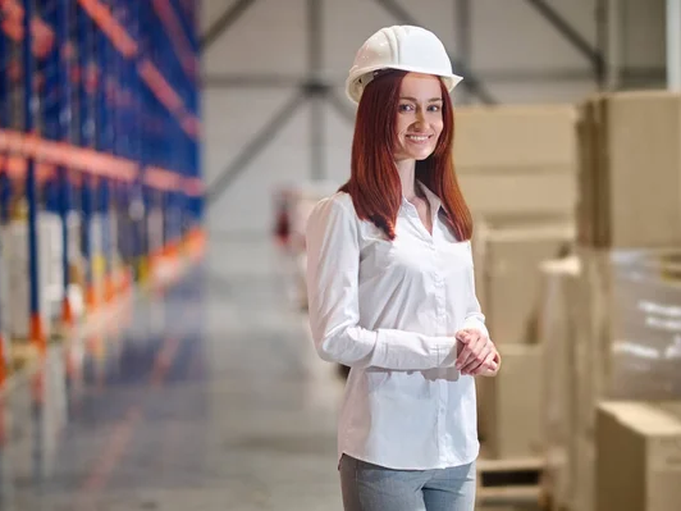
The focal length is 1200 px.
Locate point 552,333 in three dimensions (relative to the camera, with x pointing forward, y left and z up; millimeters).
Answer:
(4655, -826, -304)

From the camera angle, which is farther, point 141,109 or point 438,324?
point 141,109

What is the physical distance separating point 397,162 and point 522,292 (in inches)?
113

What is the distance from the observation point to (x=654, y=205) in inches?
157

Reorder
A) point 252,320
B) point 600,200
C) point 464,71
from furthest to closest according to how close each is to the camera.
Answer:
point 464,71
point 252,320
point 600,200

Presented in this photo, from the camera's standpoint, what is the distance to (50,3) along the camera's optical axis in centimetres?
1237

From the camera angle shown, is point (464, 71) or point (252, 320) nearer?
point (252, 320)

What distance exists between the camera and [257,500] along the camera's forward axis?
5.40m

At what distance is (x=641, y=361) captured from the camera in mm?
4060

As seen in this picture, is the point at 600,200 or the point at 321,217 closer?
the point at 321,217

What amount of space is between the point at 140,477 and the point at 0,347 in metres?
3.20

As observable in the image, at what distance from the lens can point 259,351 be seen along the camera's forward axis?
10.6 metres

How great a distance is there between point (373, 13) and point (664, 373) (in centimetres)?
2997

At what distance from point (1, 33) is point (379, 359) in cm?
894

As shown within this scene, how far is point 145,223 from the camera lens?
803 inches

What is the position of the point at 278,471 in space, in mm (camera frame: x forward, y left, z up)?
(5951, 309, -1076)

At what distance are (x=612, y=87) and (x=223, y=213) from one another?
11876 millimetres

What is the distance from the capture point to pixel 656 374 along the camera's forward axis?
406 centimetres

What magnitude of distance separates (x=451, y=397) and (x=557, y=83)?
31.5 m

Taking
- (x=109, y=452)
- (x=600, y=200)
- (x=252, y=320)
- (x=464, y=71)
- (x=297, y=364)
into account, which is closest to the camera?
(x=600, y=200)

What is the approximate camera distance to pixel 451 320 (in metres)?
2.38

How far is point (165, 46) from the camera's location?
84.8 feet

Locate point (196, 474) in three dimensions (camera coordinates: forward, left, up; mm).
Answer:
(5899, 710, -1079)
